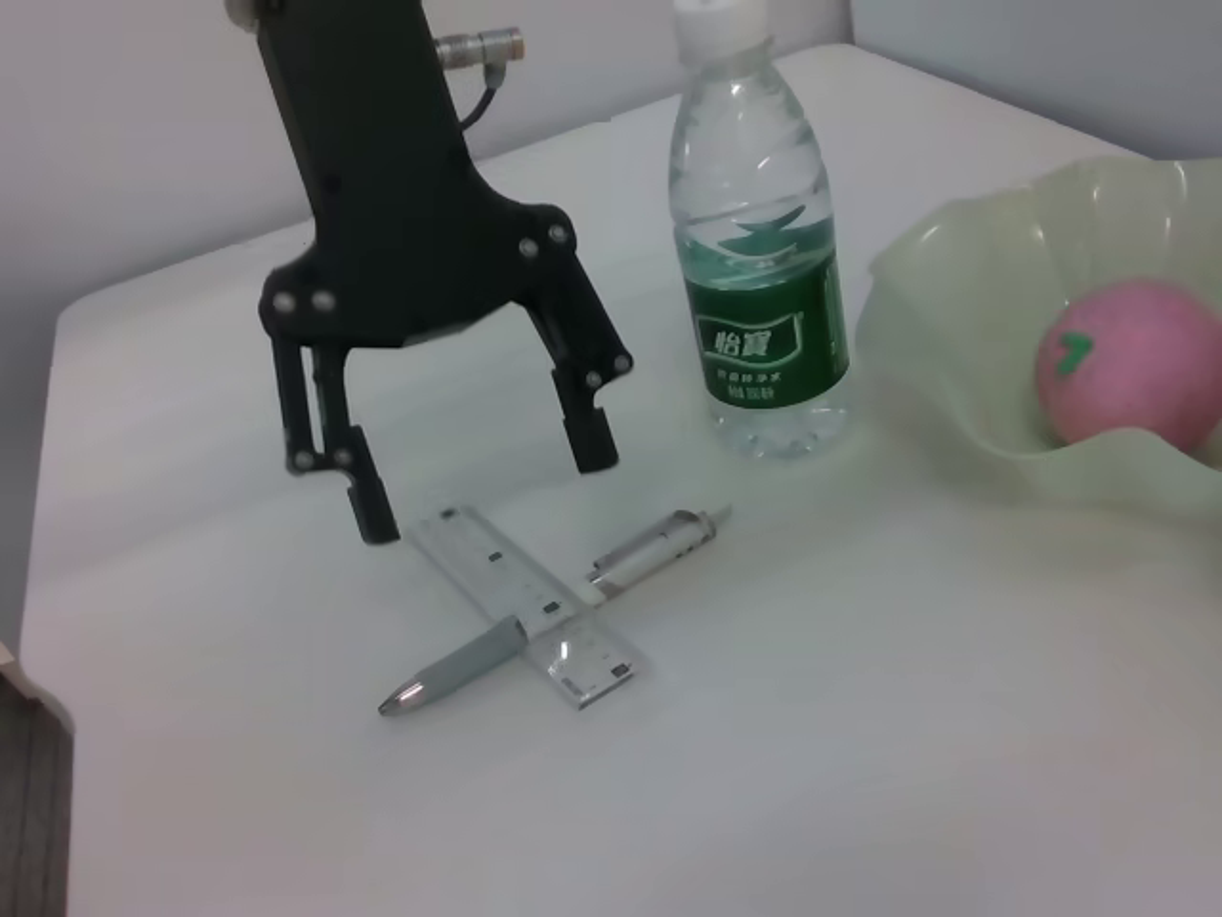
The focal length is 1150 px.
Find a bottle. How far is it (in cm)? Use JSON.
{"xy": [758, 289], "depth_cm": 42.1}
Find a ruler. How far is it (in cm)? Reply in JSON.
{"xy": [501, 570], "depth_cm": 44.8}
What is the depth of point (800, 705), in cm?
36.4
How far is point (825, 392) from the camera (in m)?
0.453
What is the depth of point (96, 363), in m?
0.685
